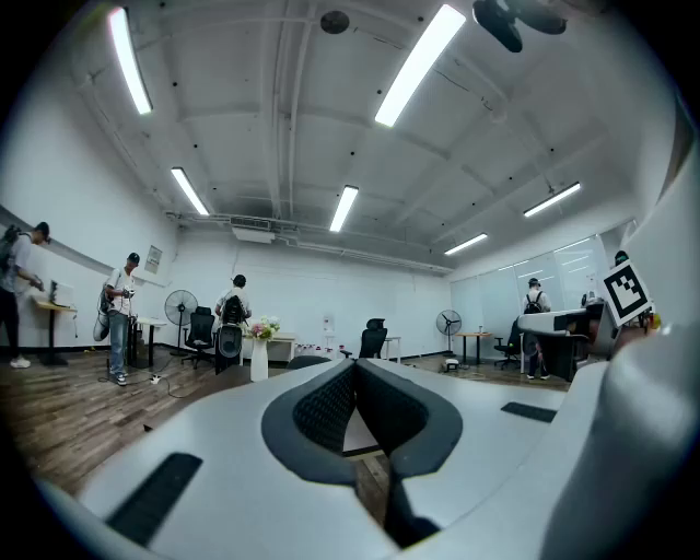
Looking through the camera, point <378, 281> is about 4358 mm away.
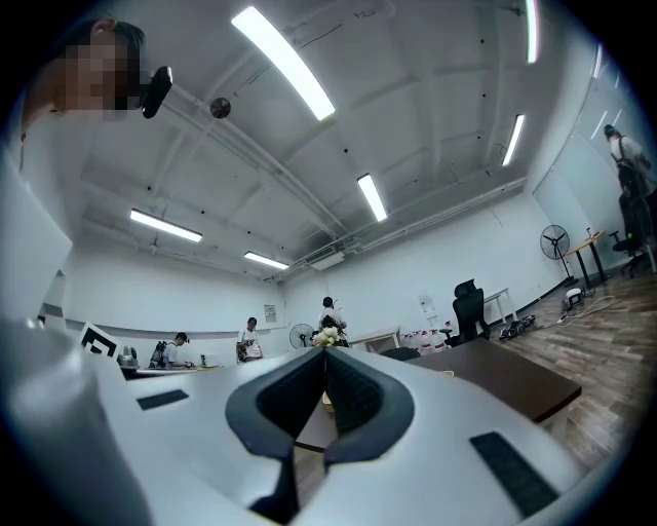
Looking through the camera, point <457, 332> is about 2465 mm away.
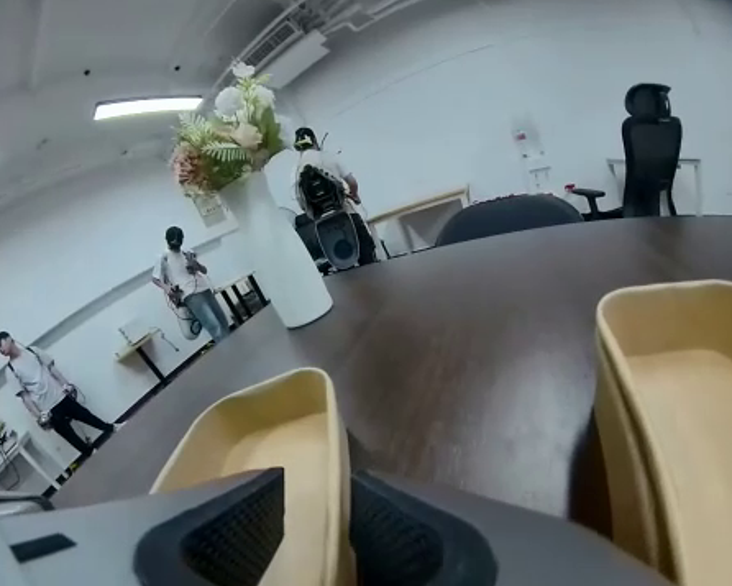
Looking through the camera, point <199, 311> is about 2065 mm away.
